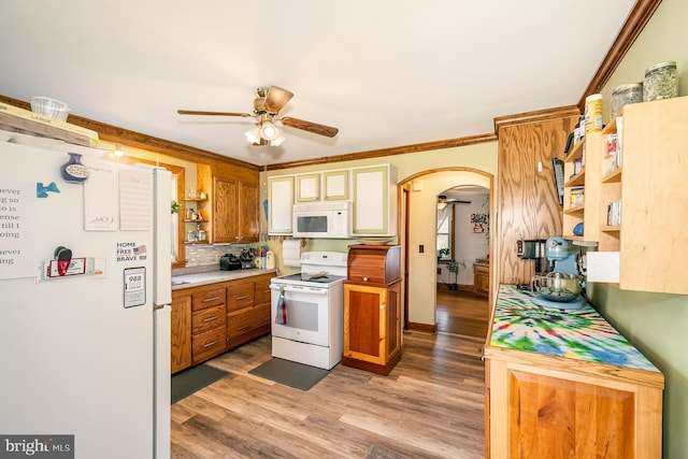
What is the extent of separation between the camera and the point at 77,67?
178 cm

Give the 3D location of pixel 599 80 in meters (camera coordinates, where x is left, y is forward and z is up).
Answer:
(-1.62, 1.83, 0.95)

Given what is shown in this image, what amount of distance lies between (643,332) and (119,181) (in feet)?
7.54

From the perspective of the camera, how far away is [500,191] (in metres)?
2.64

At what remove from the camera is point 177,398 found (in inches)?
98.7

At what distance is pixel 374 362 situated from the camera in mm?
2965

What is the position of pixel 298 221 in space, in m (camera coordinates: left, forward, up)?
(0.60, 3.77, 0.10)

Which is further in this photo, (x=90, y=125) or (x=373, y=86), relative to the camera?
(x=90, y=125)

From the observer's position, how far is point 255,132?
6.79 feet

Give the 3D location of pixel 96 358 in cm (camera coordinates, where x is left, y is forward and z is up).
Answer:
(94, 110, -49)

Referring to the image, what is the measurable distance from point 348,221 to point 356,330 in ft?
4.00

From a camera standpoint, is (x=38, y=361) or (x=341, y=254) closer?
(x=38, y=361)

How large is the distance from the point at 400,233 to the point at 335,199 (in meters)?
0.92

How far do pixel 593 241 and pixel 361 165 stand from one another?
279 cm

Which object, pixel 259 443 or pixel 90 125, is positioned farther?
pixel 90 125

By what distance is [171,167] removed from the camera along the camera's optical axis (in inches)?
134

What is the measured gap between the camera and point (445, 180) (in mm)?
4281

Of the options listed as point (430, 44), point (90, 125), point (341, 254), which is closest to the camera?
point (430, 44)

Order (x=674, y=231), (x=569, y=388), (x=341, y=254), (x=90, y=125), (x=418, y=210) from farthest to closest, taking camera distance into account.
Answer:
(x=418, y=210) → (x=341, y=254) → (x=90, y=125) → (x=569, y=388) → (x=674, y=231)

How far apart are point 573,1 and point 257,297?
384 centimetres

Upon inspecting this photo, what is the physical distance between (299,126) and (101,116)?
6.10ft

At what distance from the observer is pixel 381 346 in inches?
116

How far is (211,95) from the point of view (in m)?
2.13
